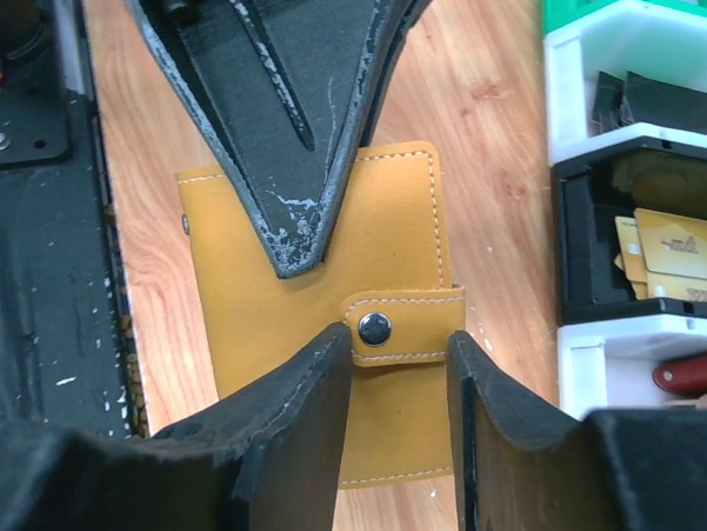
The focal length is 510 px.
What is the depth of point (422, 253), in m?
0.14
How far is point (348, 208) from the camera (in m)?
0.14
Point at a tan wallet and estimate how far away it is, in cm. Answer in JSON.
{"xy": [384, 273], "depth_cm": 14.4}
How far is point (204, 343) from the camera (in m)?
0.30
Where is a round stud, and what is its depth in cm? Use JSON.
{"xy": [373, 326], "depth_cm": 14.2}
